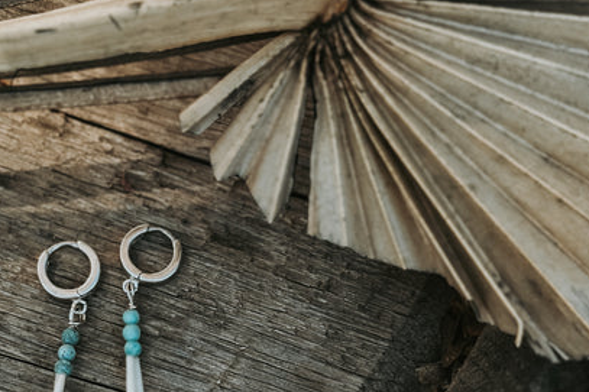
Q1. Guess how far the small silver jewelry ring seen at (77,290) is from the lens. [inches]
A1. 9.2 inches

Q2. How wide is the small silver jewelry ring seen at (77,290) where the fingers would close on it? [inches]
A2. 0.5 inches

